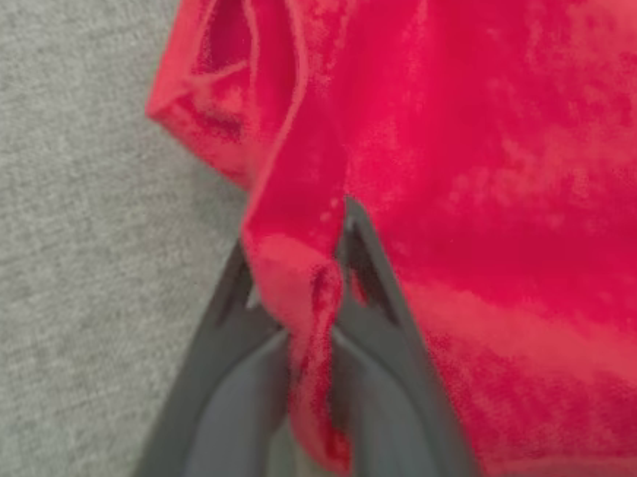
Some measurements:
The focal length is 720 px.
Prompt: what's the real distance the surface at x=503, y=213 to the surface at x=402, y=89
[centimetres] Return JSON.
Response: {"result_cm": 2.7}

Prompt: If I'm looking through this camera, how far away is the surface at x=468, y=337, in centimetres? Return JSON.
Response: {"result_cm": 9.7}

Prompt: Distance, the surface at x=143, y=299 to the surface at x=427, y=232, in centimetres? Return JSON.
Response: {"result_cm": 4.4}

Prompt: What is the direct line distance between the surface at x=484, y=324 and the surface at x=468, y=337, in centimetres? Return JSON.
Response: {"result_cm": 0.3}

